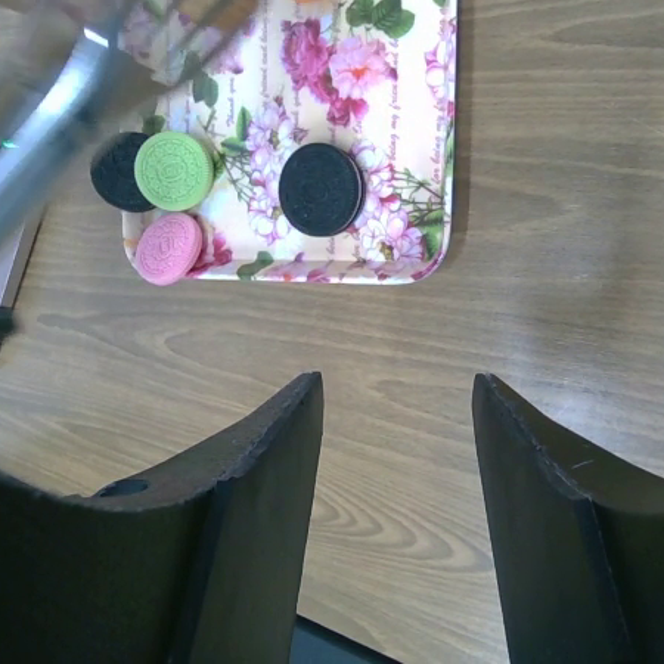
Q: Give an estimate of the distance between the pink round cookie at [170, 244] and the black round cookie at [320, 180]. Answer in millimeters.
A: 107
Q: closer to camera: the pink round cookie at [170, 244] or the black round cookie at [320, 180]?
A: black round cookie
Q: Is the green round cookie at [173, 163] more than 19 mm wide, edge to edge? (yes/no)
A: Yes.
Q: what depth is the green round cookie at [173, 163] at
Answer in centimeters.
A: 32.3
